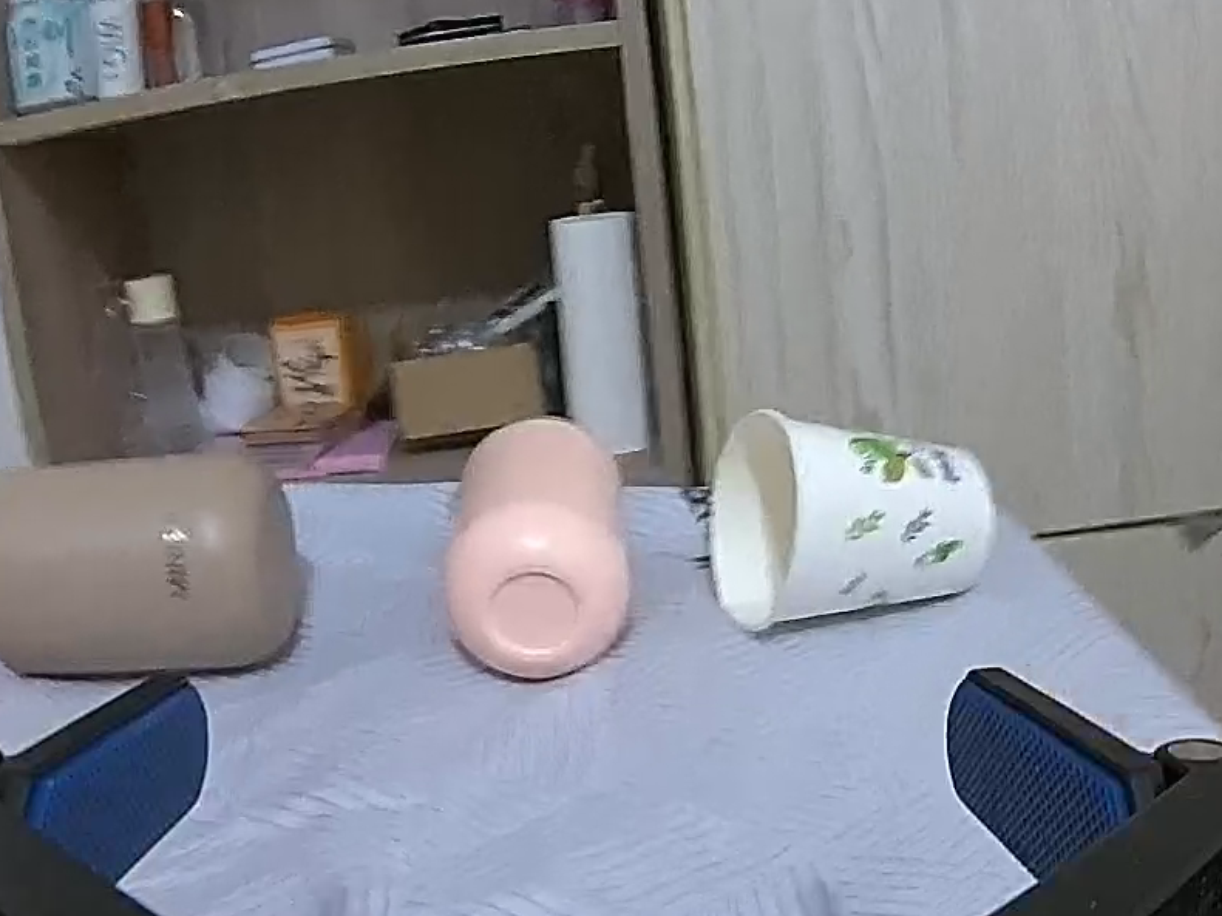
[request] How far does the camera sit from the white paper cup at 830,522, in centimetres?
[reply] It's roughly 34.9 cm from the lens.
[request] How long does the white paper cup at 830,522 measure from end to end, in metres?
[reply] Approximately 0.100 m.
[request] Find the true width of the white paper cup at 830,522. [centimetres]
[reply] Approximately 6.1 cm.
